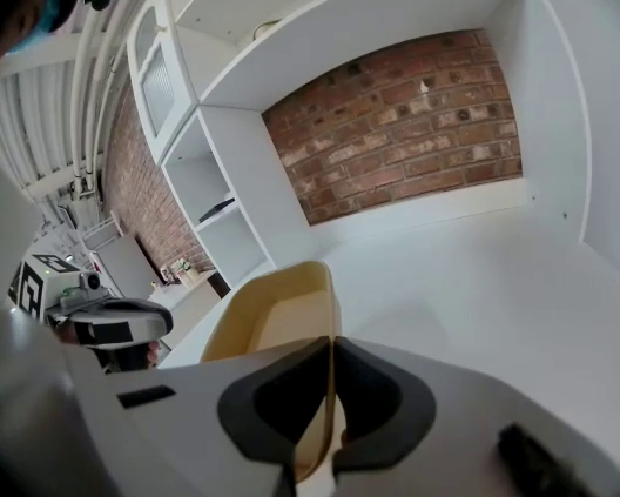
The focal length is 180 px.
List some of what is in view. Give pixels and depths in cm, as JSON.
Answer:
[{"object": "red brick wall", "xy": [404, 122], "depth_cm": 42.3}]

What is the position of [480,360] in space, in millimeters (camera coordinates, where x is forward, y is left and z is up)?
(131, -198, -135)

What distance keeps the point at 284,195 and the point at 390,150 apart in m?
0.37

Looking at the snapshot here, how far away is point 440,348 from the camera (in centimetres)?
17.5

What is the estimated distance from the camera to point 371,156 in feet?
1.70

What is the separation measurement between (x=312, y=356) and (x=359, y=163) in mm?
595

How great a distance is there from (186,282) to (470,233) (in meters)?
1.44

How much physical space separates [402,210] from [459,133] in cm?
31.3

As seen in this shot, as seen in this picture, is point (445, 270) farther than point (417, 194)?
No

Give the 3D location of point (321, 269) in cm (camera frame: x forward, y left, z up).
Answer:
(16.8, -1.0, -2.0)

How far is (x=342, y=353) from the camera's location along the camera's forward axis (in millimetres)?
90

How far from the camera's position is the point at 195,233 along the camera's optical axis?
565 mm

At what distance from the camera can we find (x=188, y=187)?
21.38 inches

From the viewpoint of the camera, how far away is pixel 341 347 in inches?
3.65

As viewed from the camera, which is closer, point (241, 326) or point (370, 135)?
point (241, 326)

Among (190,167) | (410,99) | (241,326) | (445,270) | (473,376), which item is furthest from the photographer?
(190,167)

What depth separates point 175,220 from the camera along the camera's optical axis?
47.18 inches

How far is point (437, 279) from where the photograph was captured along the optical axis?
275mm
